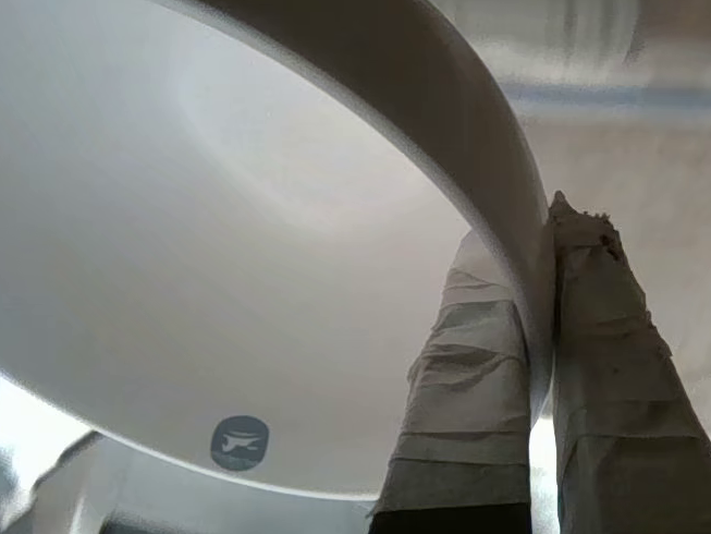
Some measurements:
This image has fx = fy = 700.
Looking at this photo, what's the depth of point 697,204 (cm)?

62.3 cm

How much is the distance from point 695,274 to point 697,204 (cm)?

6.9 cm

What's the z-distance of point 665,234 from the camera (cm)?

64.3 cm

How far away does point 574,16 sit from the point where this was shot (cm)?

35.7 cm

